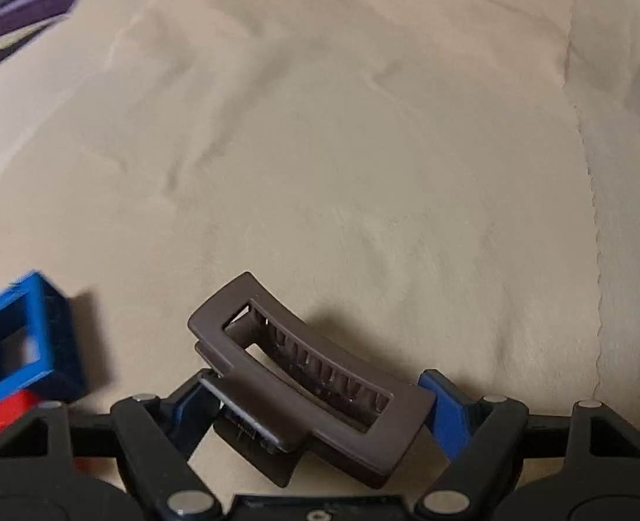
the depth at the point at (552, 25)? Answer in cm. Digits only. 36.1
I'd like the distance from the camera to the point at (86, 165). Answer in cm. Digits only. 29.3
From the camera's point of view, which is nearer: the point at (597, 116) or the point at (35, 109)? point at (597, 116)
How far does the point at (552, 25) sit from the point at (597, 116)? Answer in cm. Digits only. 13.0
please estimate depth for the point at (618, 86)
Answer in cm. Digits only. 33.2
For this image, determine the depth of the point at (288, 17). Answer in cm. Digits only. 40.4
